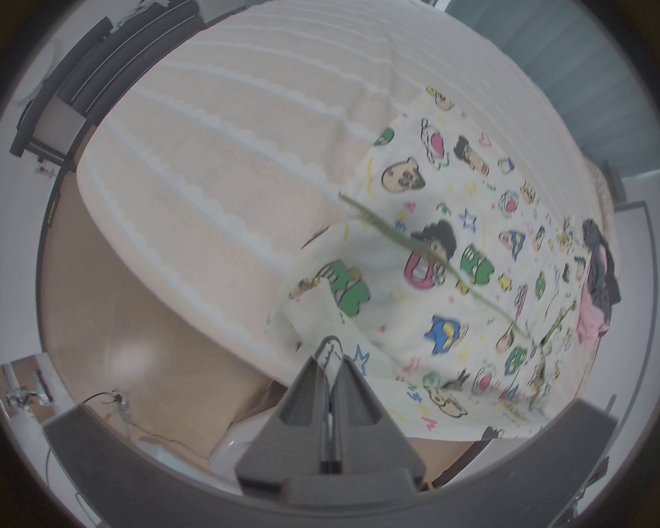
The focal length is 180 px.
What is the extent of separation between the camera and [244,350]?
147mm

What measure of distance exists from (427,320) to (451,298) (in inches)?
1.34

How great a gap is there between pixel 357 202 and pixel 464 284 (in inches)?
5.33

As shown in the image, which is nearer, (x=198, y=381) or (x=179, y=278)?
(x=179, y=278)

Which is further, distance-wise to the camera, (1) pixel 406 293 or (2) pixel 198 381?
(2) pixel 198 381

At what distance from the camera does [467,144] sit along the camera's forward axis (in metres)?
0.169

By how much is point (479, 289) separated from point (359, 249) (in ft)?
0.469

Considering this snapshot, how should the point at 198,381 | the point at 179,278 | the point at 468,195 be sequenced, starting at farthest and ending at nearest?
the point at 198,381, the point at 468,195, the point at 179,278

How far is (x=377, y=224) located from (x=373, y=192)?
2.9 cm

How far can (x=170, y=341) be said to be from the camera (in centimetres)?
53.0

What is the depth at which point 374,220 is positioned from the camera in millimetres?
150

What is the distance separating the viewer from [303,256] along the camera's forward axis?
0.141 m

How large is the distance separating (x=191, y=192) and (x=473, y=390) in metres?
0.392

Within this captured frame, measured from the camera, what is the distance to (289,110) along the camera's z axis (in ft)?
0.498

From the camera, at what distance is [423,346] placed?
14.9 cm

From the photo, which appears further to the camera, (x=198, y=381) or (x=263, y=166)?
(x=198, y=381)

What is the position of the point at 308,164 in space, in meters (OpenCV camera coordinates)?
(-0.019, -0.090, 0.150)

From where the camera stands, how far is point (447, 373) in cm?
15.4

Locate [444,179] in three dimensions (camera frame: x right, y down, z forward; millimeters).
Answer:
(124, -92, 163)

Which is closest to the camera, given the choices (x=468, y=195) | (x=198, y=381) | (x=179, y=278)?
(x=179, y=278)

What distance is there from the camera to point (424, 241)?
15.5cm

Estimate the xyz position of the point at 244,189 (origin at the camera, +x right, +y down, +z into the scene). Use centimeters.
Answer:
(-7.6, -6.7, 14.4)

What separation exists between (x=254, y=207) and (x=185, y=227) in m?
0.072
